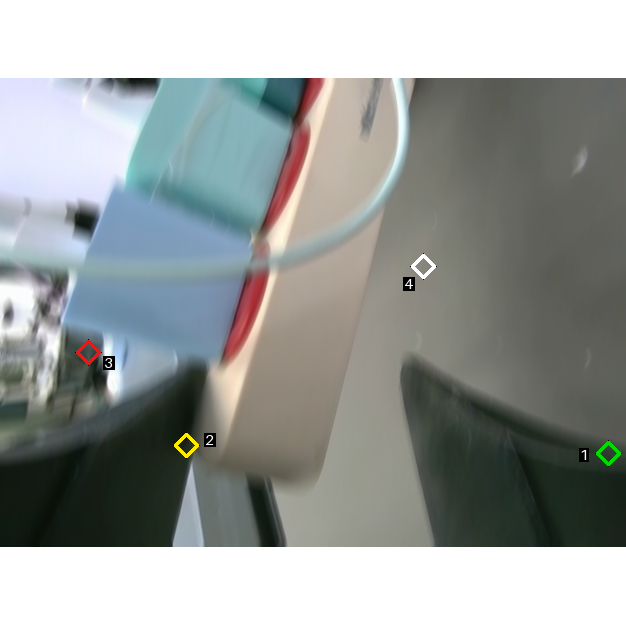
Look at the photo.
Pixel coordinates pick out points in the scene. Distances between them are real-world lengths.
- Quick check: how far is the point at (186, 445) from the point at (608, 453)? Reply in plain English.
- A straight line from the point at (186, 445) to the point at (608, 453) would be 115 millimeters long.
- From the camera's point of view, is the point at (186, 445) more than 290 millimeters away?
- no
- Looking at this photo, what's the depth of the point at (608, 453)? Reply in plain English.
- Seen from the camera, the point at (608, 453) lies at a depth of 71 millimeters.
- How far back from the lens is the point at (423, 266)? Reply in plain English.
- From the lens, the point at (423, 266) is about 212 millimeters away.
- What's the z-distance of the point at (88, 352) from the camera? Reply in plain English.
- The camera sees the point at (88, 352) at a depth of 3429 millimeters.
